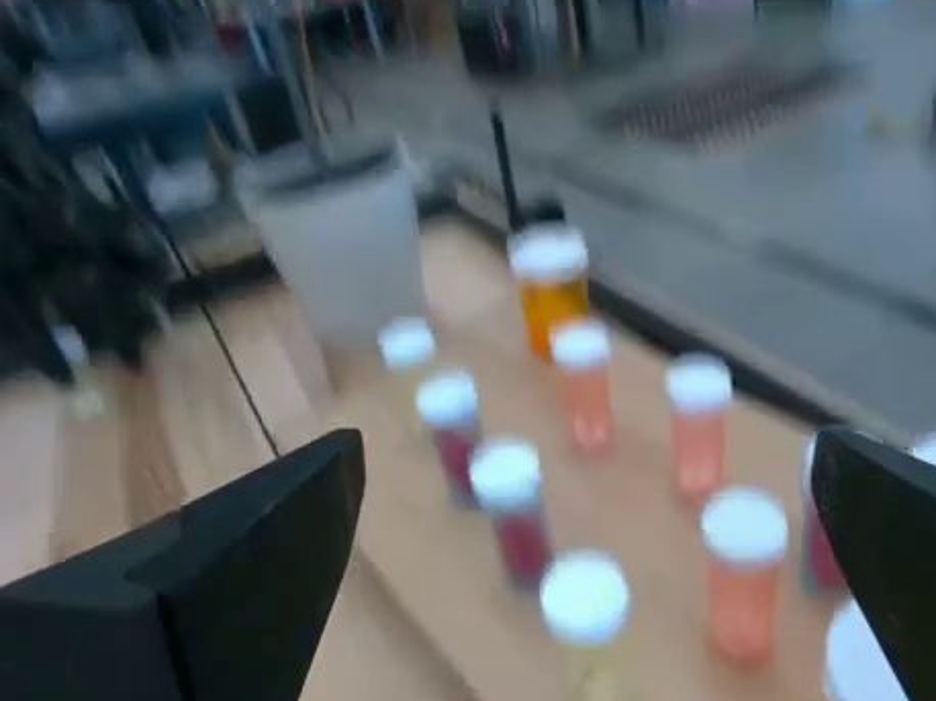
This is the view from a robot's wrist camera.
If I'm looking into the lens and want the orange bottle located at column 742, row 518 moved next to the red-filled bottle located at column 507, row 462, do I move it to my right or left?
right

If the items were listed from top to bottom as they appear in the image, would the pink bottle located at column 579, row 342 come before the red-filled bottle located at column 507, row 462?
yes

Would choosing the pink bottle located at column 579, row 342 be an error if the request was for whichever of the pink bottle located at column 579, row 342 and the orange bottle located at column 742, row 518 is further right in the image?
yes

